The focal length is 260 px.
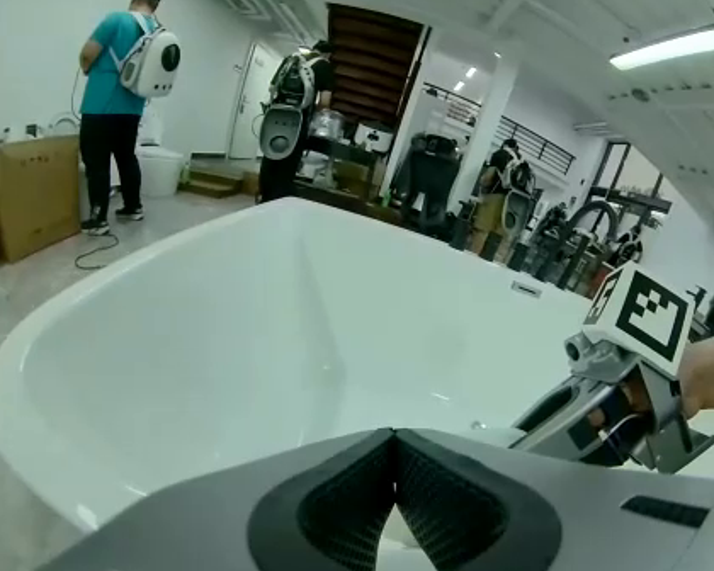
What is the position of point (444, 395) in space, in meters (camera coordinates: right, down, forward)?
(0.274, 0.349, 0.741)

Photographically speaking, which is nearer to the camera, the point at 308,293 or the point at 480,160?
the point at 308,293

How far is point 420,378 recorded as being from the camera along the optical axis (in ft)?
2.41

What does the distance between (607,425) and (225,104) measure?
463.6cm

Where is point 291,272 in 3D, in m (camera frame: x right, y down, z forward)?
(-0.158, -0.031, 0.619)

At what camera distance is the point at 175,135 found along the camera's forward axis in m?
2.64

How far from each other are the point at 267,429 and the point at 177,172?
111.73 inches

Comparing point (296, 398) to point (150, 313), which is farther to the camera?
point (296, 398)

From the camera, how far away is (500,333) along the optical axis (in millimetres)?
694

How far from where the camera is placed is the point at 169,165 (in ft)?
7.08

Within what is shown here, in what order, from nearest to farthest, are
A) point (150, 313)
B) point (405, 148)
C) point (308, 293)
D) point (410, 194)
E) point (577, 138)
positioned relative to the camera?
point (150, 313), point (308, 293), point (410, 194), point (405, 148), point (577, 138)

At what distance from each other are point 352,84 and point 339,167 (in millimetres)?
1761

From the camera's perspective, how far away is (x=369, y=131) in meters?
3.39

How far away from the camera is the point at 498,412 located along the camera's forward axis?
2.460 feet

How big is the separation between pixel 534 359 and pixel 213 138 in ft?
14.60

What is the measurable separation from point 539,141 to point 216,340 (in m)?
9.79

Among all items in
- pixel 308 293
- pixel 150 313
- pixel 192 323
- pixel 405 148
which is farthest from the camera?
pixel 405 148

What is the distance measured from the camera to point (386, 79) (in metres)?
3.31

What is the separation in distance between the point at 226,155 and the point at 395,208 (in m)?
2.87

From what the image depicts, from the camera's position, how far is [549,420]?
0.15 metres

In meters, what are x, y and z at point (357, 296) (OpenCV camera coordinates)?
(0.002, 0.029, 0.689)

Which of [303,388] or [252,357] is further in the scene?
[303,388]

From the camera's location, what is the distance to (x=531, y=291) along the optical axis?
662 millimetres
